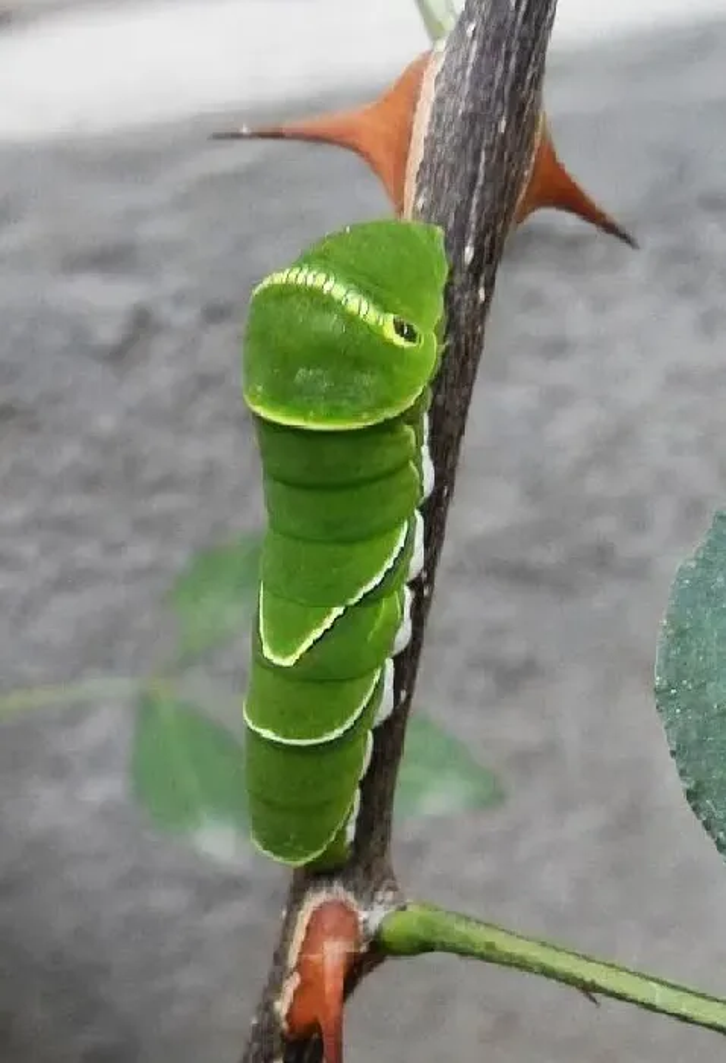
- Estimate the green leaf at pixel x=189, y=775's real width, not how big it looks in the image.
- 1.0 centimetres
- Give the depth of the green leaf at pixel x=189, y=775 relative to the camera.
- 16.1 centimetres
